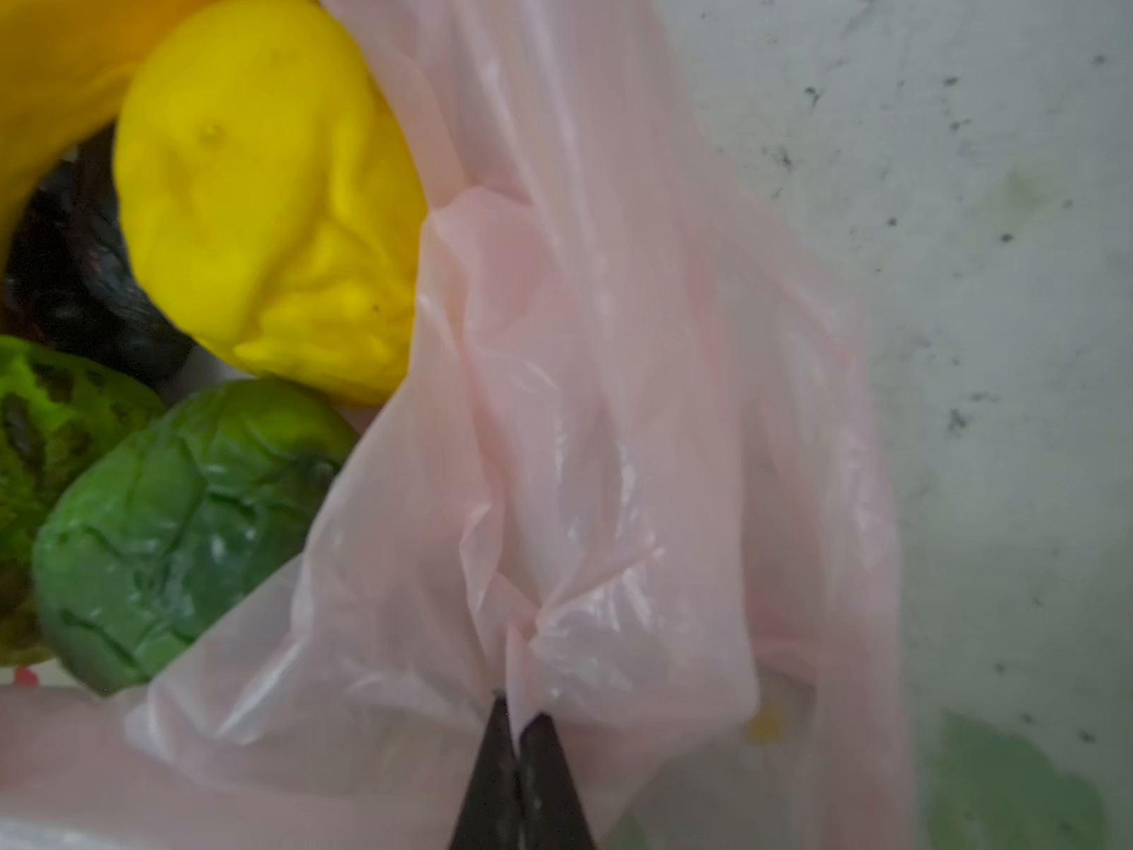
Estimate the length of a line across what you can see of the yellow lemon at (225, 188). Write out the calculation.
True span ~ 5.8 cm
Edge pixels: (115, 176), (425, 212)
Span in pixels = sqrt((425 - 115)**2 + (212 - 176)**2) = 312 px
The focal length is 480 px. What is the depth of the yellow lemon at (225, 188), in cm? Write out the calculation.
Distance = focal length * true span / span in pixels = 480 * 5.8 / 312 = 8.9 cm
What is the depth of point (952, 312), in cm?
9.9
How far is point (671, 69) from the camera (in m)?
0.124
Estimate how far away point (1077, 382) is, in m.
0.092
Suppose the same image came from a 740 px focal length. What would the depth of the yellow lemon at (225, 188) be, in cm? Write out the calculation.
Distance = focal length * true span / span in pixels = 740 * 5.8 / 312 = 13.8 cm
